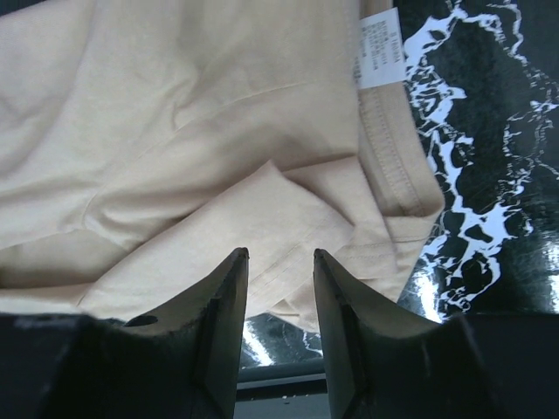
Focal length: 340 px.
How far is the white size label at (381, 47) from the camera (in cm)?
16.2
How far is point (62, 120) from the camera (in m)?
0.20
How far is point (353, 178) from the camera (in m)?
0.19
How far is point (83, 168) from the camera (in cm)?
22.2
